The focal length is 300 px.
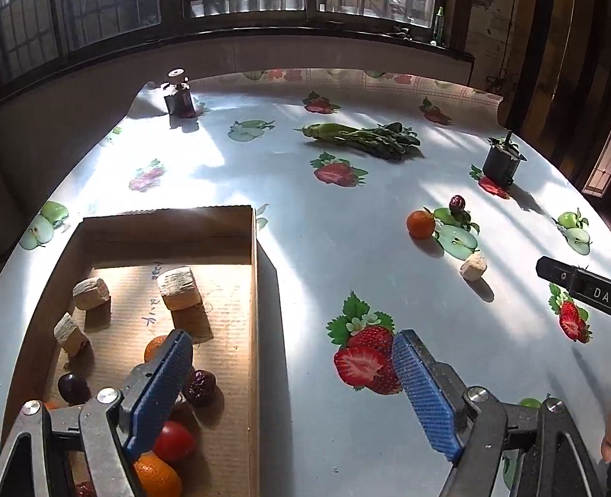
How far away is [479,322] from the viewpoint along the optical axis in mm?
244

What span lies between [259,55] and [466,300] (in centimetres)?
120.0

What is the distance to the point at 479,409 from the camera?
0.065 meters

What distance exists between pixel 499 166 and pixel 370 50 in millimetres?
951

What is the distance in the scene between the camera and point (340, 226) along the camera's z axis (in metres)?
0.321

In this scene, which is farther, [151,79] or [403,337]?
[151,79]

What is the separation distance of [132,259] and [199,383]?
0.161 metres

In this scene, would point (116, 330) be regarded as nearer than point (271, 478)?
No

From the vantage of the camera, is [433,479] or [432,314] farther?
[432,314]

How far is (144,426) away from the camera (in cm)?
6.4

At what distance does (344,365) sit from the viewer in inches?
8.52

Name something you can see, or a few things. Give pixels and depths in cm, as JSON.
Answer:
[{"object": "cardboard box", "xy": [253, 293], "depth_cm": 22.2}, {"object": "red tomato", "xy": [174, 441], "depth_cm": 14.3}]

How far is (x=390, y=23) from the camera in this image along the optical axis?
1.030m

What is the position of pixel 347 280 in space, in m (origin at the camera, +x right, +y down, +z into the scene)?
(0.039, 0.030, 0.272)

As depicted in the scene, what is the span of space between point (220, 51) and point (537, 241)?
1250mm

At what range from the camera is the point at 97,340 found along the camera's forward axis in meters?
0.207

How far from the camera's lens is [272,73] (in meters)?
0.578

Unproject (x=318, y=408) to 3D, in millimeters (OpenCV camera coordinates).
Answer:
(10, 114, 192)
